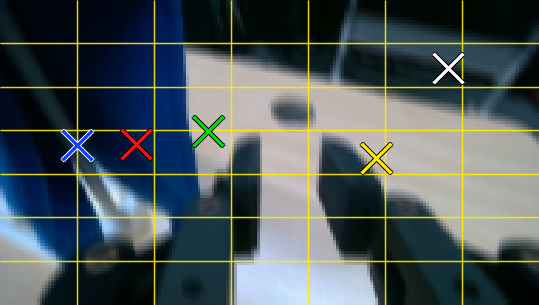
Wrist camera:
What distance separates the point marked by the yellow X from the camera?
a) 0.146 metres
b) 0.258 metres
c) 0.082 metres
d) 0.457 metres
b)

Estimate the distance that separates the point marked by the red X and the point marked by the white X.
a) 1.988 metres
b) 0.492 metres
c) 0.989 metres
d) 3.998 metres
a)

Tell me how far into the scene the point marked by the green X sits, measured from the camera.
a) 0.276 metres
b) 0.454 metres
a)

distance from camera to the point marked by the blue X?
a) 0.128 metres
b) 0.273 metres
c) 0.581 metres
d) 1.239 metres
a)

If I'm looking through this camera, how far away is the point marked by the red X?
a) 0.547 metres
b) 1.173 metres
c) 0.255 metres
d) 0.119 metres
d)

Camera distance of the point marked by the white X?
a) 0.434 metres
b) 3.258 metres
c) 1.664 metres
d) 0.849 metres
c)

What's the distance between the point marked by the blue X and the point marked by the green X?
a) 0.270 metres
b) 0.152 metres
b)

